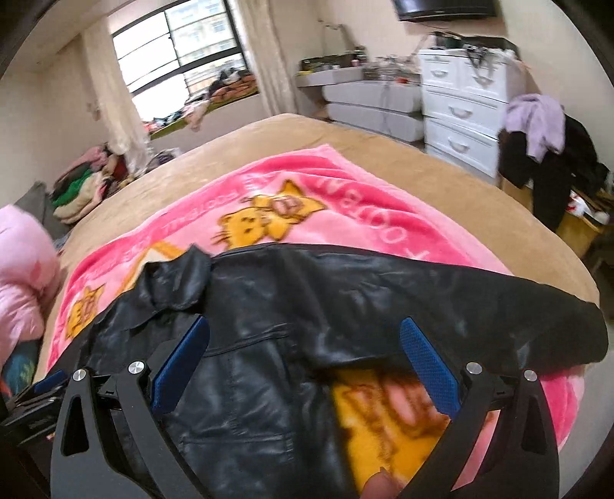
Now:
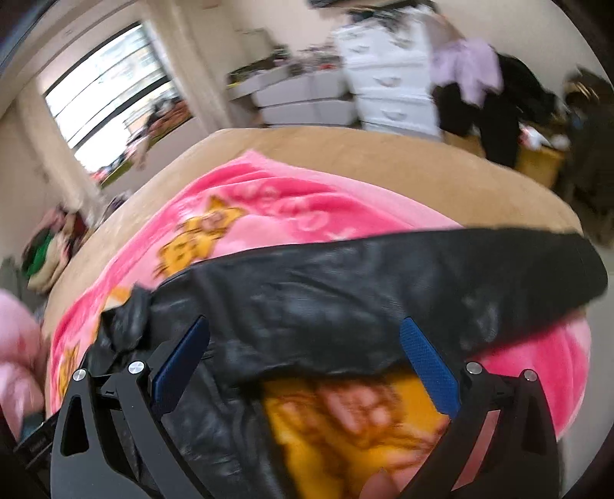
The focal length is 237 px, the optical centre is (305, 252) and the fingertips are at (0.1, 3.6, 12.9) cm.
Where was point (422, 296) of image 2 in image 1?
[484, 324]
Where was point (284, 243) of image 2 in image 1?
[365, 248]
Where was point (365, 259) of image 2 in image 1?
[449, 283]
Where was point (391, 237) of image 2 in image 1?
[464, 270]
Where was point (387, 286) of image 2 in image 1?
[459, 309]
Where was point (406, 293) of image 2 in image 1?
[473, 319]
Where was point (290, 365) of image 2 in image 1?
[380, 359]
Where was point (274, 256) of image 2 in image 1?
[370, 260]
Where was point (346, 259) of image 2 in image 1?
[431, 279]
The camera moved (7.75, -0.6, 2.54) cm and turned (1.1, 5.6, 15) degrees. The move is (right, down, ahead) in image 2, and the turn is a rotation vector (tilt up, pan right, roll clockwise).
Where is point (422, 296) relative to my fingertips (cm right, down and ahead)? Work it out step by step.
In image 1: (484, 324)
Lens distortion: too large to triangulate
Depth by eye ≈ 16.5 cm
Right of the camera ≈ 9.1 cm
Down from the camera ≈ 3.4 cm
Offset = (right, down, depth) - fingertips = (9.1, 3.4, 16.5) - (0.1, 3.6, 12.9) = (9.0, -0.2, 3.6) cm
Between the fingers? no
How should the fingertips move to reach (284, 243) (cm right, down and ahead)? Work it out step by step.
In image 1: (365, 248)
Lens distortion: small
Without the rotation = (365, 248) rotated by (-1.1, -5.6, -15) degrees = (339, 240)
Disparity in x = 339 - 284 = 55 px
Pixels from centre = 339 - 305 = 34 px
Depth = (focal length * move right - pixels from centre * move ahead) / disparity = (237 * 7.75 - 34 * 2.54) / 55 = (1836.75 - 86.36) / 55 = 1750.39 / 55 = 31.8 cm
Right of the camera = (x - centre x) * depth / focal length = (284 - 305) * 31.8 / 237 = -2.8 cm
Down from the camera = (y - centre y) * depth / focal length = (243 - 252) * 31.8 / 237 = -1.2 cm
Offset = (right, down, depth) - fingertips = (-2.8, -1.2, 31.8) - (0.1, 3.6, 12.9) = (-2.9, -4.8, 18.9) cm
Between the fingers? no
